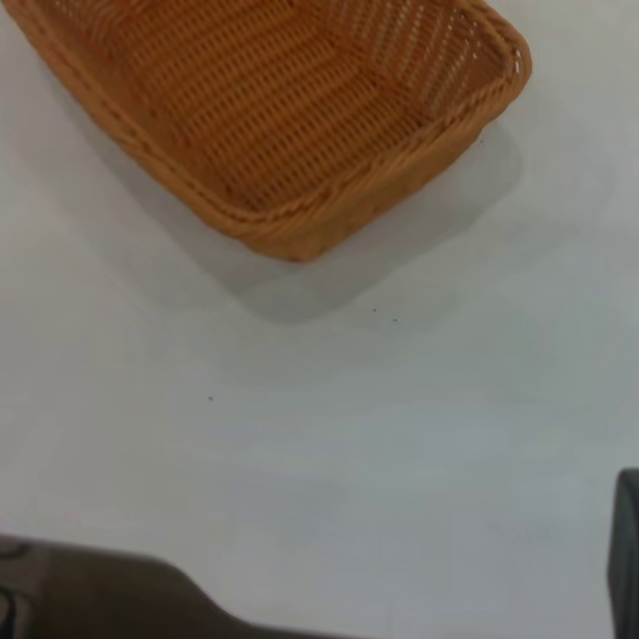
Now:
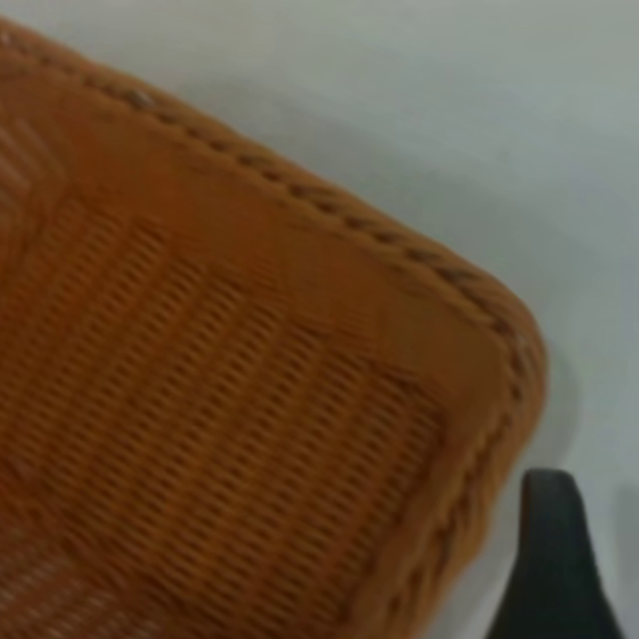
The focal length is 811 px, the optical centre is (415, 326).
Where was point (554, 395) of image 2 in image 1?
[514, 170]
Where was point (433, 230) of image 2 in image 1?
hidden
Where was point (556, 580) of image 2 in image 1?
on the gripper
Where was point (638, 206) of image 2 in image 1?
[602, 92]
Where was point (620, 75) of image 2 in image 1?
[617, 25]
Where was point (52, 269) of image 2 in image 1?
out of view
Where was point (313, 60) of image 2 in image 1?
out of view
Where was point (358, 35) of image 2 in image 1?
out of view
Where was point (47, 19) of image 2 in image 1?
out of view
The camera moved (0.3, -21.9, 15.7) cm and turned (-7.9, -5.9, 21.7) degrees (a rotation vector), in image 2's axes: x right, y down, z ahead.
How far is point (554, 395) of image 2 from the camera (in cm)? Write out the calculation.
Same point in image 1: (514, 170)
Lens distortion: small
Corrected for the turn = (514, 170) rotated by (7.9, 5.9, -21.7) degrees = (513, 6)
Parallax in y = 6 - 395 = -389 px
Pixels from centre = 6 - 326 = -320 px
Depth = (focal length · move down - pixels from centre · move ahead) / parallax = (811 · (-21.9) - (-320) · 15.7) / (-389) = (-17760.9 - (-5024)) / (-389) = -12736.9 / (-389) = 32.7 cm
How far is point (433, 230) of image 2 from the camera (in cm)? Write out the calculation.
Same point in image 1: hidden, so can't triangulate
Estimated depth ≈ 35.9 cm
